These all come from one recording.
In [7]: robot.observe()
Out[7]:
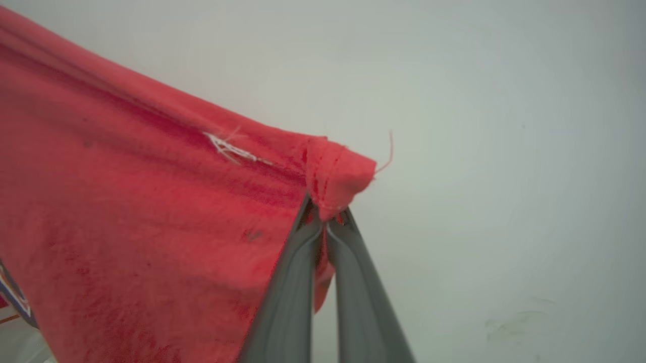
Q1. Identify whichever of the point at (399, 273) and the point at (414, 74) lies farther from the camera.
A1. point at (399, 273)

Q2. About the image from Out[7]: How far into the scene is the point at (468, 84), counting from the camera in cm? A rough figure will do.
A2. 26

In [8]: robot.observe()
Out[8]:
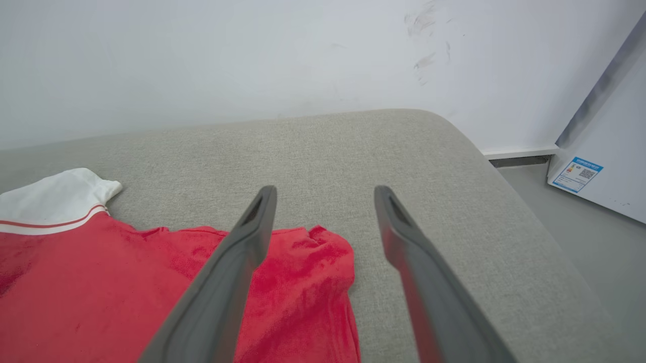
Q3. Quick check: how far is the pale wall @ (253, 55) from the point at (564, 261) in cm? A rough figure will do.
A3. 59

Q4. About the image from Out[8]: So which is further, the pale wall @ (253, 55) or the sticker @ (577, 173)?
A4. sticker

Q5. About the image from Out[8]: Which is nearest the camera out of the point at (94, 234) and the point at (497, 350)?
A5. point at (497, 350)

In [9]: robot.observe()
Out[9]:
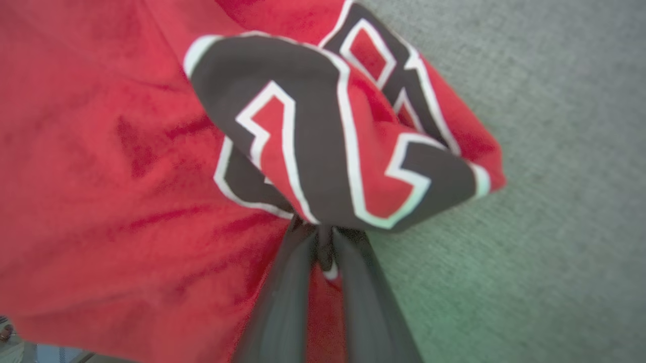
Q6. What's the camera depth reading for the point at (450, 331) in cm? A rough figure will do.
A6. 9

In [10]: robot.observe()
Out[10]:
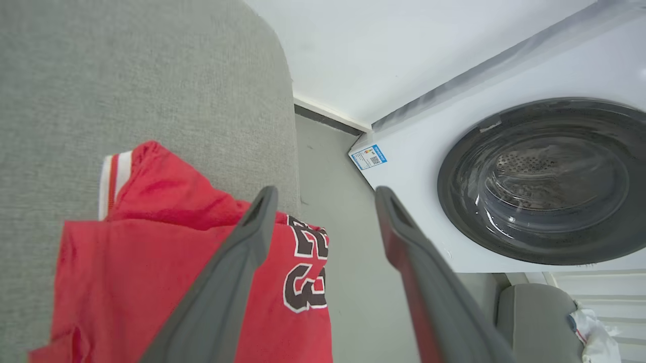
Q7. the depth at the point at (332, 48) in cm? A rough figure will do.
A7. 56

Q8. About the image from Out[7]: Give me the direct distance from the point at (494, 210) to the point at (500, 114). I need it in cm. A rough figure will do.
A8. 11

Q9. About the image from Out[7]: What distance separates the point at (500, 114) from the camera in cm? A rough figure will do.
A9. 26

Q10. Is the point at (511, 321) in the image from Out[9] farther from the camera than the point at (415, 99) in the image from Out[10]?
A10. No

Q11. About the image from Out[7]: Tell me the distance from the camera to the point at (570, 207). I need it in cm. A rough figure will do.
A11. 28

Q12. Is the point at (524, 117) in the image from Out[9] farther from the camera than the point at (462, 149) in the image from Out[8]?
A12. No

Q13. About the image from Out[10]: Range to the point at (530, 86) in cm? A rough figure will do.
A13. 51

